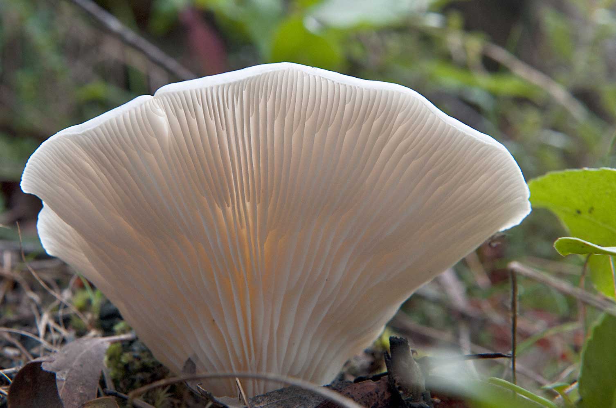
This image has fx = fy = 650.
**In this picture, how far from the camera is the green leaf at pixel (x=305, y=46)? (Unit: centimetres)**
about 20.1cm

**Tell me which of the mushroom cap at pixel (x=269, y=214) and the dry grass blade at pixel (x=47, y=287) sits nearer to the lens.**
the mushroom cap

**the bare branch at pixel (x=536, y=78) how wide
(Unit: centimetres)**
about 0.5cm

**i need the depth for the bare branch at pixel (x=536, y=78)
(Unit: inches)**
about 8.5in

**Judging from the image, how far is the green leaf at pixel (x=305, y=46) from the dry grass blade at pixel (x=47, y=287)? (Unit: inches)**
about 4.4in

